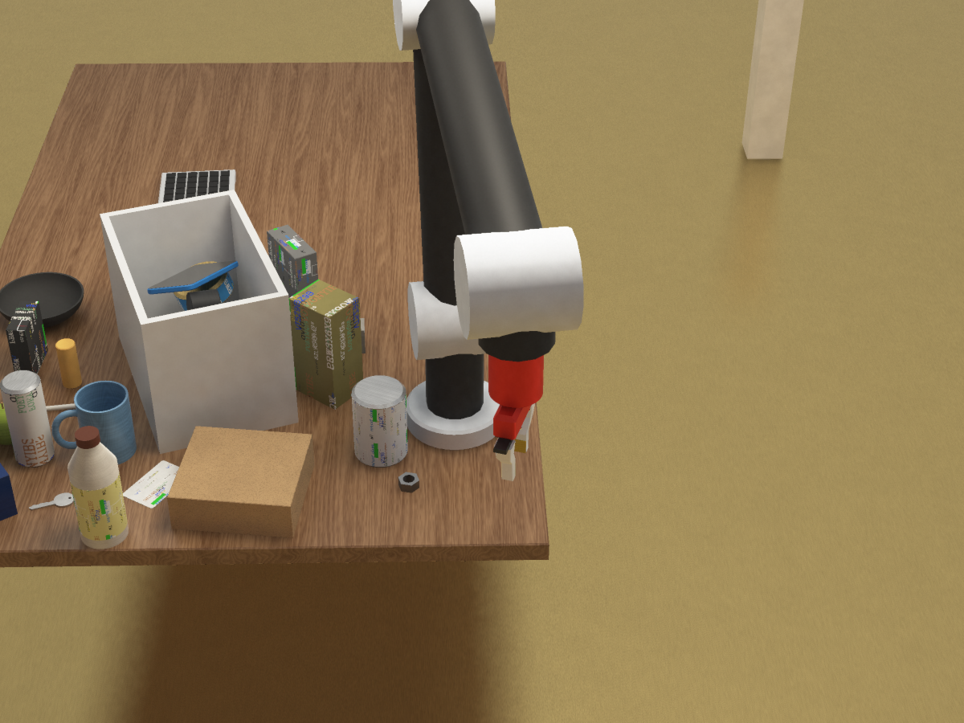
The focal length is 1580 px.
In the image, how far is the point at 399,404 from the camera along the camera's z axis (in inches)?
83.88

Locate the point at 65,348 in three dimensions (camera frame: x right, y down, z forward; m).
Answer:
(-0.601, -0.019, 2.281)

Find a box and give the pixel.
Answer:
[26,337]

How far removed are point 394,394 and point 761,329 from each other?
162.2 centimetres

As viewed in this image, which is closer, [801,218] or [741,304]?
[741,304]

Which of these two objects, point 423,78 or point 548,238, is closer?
point 548,238

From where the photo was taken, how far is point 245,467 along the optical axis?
82.46 inches

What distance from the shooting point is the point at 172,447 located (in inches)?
86.80

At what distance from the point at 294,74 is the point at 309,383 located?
106.6cm

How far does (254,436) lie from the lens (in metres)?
2.15

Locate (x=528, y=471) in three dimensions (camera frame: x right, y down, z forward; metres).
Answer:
(0.065, 0.152, 2.178)

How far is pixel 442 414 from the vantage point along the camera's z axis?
7.265ft

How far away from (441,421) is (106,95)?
125.4 cm

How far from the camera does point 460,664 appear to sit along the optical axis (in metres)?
2.75

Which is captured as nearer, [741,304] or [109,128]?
[109,128]

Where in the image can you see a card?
(153,485)

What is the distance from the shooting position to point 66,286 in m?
2.50

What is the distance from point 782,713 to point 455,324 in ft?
3.31

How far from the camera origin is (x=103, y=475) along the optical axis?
1.98 meters
